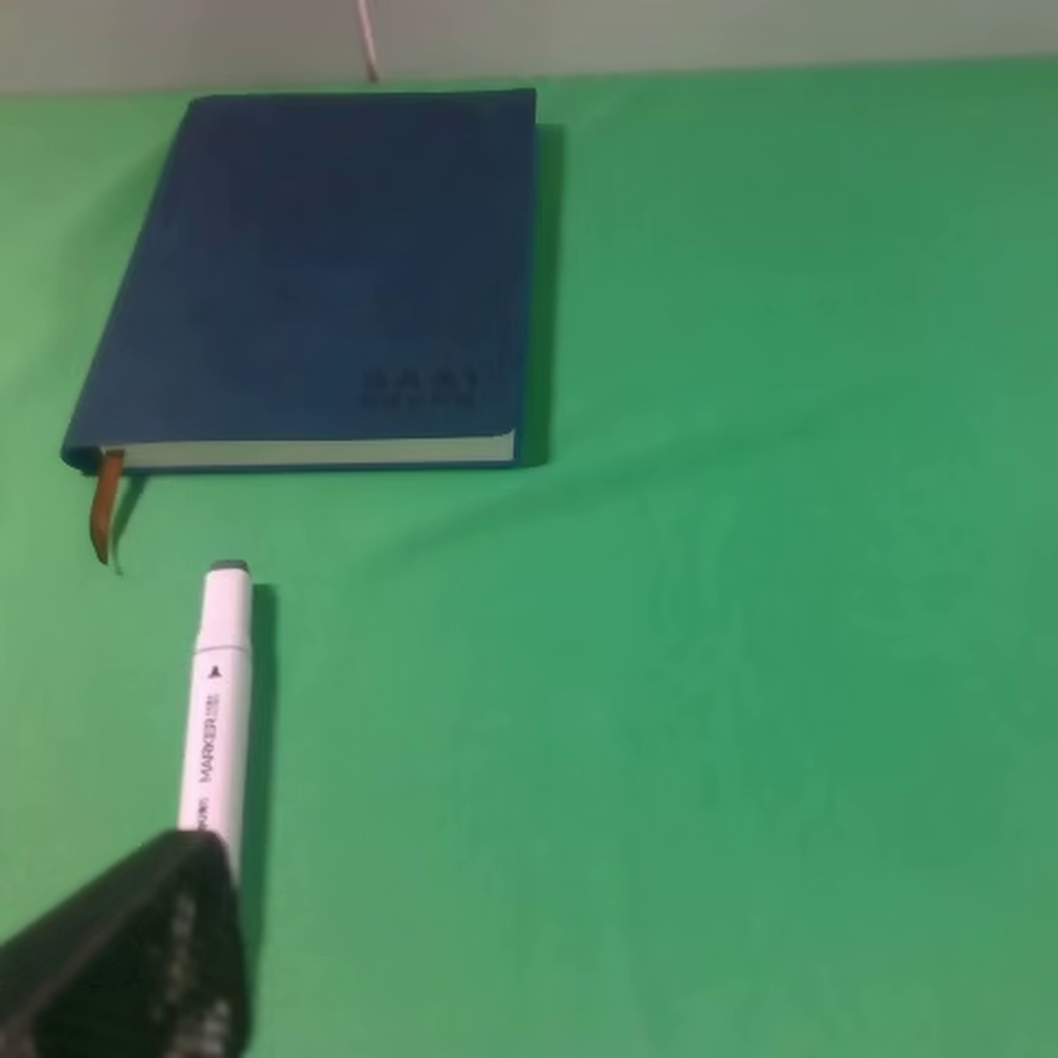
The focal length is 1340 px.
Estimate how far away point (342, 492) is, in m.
0.477
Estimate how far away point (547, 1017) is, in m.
0.359
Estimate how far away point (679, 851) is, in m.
0.389
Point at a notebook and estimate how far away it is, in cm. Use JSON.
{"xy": [320, 309], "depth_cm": 51.3}
